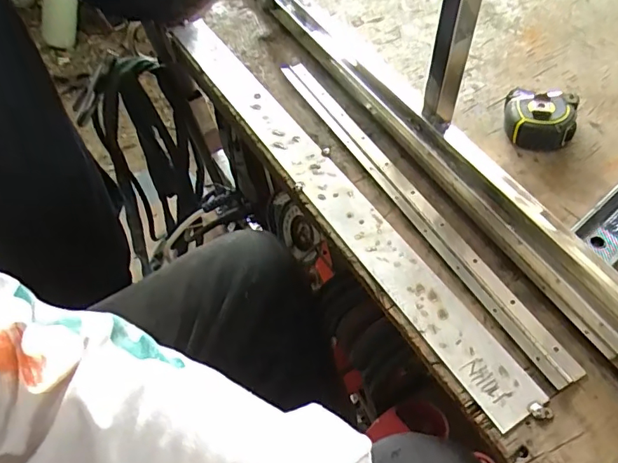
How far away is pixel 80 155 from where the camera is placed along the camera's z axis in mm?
681

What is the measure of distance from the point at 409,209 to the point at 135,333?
282 mm

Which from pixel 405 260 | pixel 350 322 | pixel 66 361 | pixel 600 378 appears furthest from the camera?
pixel 350 322

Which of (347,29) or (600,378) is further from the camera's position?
(347,29)

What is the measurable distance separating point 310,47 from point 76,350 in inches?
20.64

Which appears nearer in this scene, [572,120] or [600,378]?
[600,378]

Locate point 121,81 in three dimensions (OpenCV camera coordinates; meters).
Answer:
(-0.377, -0.306, 1.070)

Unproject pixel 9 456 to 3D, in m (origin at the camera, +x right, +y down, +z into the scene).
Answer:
(-0.146, 0.111, 0.265)

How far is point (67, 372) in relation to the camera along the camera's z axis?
25.2cm

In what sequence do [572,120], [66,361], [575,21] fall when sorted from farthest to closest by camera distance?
[575,21] → [572,120] → [66,361]

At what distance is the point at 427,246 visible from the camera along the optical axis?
0.451 metres

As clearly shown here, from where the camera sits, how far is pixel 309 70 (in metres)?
0.654

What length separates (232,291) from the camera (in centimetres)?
46.6

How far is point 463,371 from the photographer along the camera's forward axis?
36.9cm

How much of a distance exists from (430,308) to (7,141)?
1.659 ft

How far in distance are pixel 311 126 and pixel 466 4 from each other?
21.7 centimetres

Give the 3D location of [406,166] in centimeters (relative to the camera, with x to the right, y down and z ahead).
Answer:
(10.5, -7.0, 52.3)

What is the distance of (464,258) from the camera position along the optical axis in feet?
1.416

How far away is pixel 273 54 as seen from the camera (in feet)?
2.219

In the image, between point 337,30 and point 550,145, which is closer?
point 550,145

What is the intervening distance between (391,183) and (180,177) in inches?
35.57

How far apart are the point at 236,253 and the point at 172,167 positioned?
2.809ft

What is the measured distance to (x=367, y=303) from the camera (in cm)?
56.1
